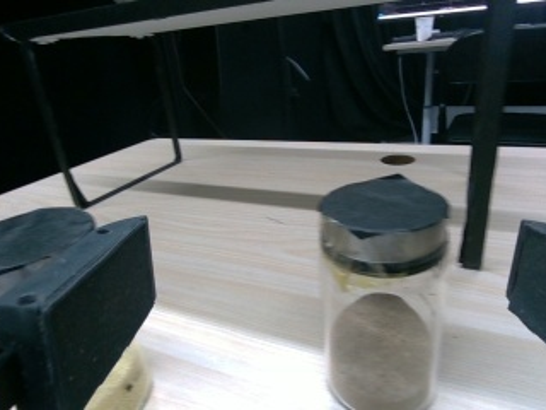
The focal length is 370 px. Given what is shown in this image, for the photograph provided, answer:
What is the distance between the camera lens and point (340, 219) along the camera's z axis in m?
0.149

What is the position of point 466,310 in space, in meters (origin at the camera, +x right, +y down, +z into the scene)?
(0.129, 0.070, 0.239)

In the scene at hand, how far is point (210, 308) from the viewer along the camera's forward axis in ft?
0.902

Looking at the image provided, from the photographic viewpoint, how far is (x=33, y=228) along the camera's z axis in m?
0.175

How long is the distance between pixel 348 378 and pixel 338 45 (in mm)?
2336

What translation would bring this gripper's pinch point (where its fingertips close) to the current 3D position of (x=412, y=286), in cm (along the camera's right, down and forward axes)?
(4.0, 2.6, 3.1)

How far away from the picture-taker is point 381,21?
71.74 inches

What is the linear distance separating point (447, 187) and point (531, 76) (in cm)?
105.3

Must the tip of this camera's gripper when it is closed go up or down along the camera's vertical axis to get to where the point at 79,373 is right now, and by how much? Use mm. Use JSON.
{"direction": "down", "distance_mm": 22}

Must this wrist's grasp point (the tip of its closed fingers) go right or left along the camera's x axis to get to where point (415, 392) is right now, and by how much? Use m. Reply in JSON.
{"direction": "right", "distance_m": 0.052}

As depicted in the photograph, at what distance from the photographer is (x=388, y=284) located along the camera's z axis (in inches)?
5.60

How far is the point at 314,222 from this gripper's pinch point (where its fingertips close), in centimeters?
26.9

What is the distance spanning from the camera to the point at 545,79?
114.4cm

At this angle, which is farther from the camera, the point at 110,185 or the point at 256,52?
the point at 256,52

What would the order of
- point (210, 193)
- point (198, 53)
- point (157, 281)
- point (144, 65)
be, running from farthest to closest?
1. point (198, 53)
2. point (144, 65)
3. point (210, 193)
4. point (157, 281)

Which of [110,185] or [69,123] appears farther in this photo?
[69,123]

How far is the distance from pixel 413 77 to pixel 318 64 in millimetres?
562

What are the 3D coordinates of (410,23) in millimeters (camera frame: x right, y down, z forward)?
(721, -952, 1892)

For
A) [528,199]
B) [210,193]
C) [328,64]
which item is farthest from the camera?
[328,64]

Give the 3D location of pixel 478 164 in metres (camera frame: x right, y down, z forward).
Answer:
(0.139, -0.027, 0.241)

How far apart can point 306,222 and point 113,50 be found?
1.500 m

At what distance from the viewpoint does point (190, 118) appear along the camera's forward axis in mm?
1820

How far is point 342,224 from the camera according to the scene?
145 millimetres

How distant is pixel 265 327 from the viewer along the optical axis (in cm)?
25.0

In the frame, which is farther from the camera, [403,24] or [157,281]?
[403,24]

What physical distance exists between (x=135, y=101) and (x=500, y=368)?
1.749 meters

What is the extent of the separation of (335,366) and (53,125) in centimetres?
42.5
